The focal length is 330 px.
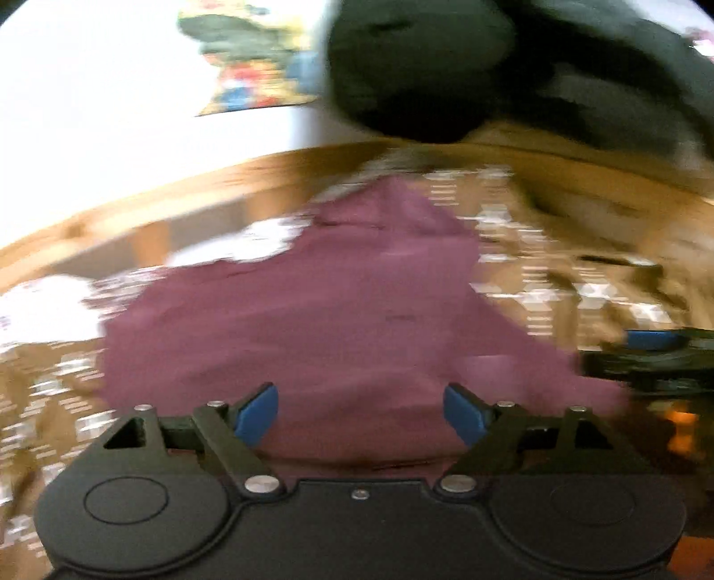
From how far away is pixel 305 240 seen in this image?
40.2 cm

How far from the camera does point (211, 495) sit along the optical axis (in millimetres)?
52

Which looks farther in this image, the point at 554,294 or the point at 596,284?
the point at 554,294

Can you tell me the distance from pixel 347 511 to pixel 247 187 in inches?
19.13

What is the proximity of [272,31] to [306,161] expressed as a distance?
0.27 meters

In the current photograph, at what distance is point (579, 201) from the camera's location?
439mm

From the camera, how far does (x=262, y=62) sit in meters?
0.44

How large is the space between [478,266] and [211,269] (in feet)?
1.03

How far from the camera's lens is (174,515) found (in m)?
0.04

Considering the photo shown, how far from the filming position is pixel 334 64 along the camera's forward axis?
1.014 feet

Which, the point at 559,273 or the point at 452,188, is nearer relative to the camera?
the point at 559,273

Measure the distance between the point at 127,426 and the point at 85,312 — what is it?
35.2cm

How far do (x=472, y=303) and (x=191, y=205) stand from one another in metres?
0.39

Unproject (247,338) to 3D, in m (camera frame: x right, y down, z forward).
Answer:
(-0.102, 0.028, 0.287)

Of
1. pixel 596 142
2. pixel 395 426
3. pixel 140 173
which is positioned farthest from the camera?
pixel 140 173

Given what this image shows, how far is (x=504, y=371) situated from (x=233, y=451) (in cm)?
24.9

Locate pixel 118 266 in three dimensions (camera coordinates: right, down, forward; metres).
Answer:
(-0.335, -0.057, 0.368)

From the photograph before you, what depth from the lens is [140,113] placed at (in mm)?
351

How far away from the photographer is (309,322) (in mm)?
312

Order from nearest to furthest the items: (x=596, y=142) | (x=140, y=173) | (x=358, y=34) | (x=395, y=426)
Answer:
(x=395, y=426) < (x=358, y=34) < (x=596, y=142) < (x=140, y=173)

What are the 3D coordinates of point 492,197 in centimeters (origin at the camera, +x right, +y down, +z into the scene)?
(17.0, -14.2, 39.1)

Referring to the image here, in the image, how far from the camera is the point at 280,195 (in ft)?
1.63

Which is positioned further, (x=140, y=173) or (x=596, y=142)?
(x=140, y=173)
